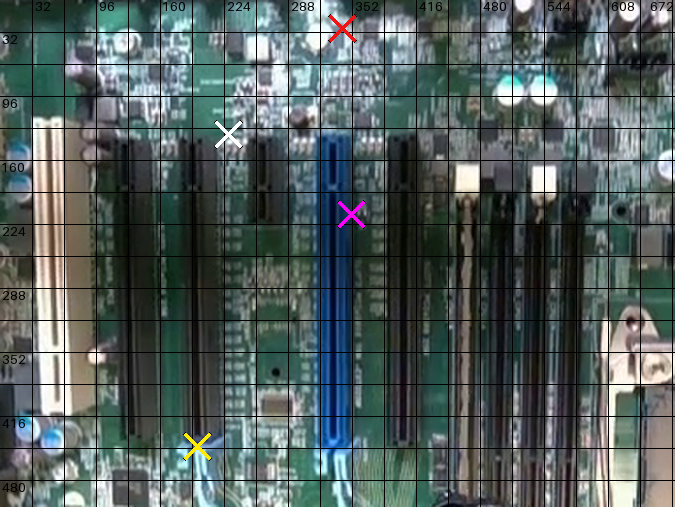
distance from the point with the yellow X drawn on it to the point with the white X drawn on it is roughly nine centimetres
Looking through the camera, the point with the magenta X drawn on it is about twenty-one centimetres away.
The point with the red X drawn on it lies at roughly twenty-one centimetres from the camera.
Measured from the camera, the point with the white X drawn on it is twenty-two centimetres away.
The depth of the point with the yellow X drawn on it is twenty centimetres.
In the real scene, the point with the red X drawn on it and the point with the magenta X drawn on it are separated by five centimetres, point to point.
